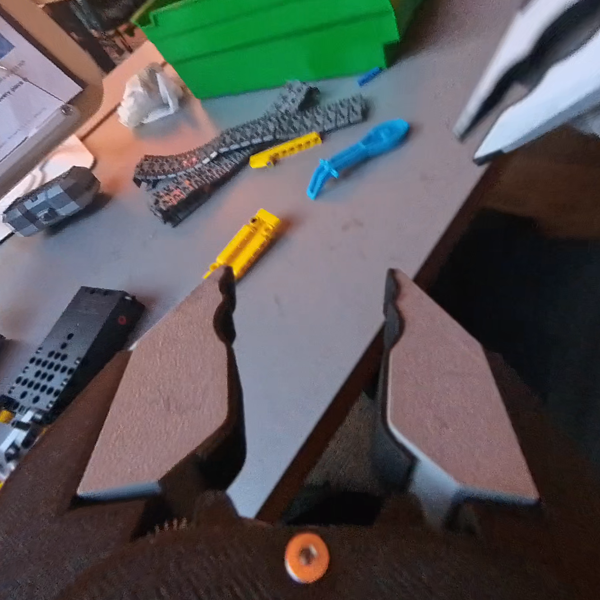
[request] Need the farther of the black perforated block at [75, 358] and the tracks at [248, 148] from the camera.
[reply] the tracks
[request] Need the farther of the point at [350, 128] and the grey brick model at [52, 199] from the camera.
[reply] the grey brick model at [52, 199]
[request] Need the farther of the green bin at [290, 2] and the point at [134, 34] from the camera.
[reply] the point at [134, 34]
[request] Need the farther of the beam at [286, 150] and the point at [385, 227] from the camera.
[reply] the beam at [286, 150]
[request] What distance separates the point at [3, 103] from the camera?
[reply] approximately 41.4 cm
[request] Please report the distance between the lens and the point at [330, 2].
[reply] approximately 32.2 cm
